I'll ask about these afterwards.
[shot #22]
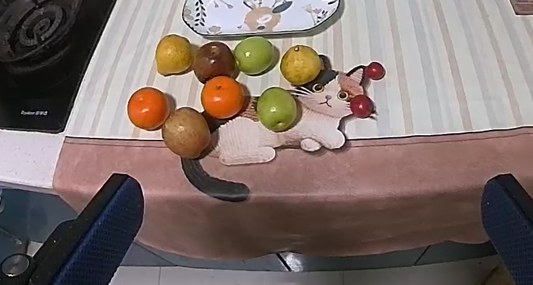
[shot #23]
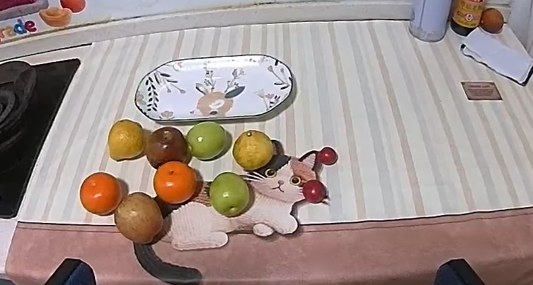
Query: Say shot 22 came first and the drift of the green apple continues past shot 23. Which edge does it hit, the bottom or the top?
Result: The bottom
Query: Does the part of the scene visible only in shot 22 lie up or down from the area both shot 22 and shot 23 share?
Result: Down
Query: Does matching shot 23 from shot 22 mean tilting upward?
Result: Yes
